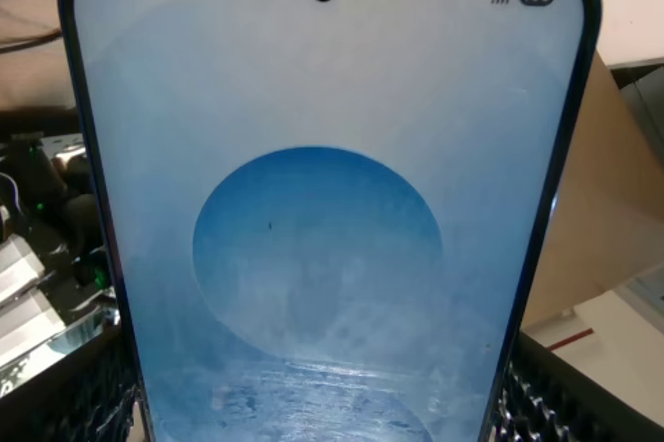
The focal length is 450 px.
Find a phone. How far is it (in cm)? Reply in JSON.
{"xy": [324, 208], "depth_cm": 7.3}
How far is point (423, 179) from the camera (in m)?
0.070
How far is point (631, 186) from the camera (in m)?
0.876
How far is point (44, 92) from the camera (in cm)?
45.5
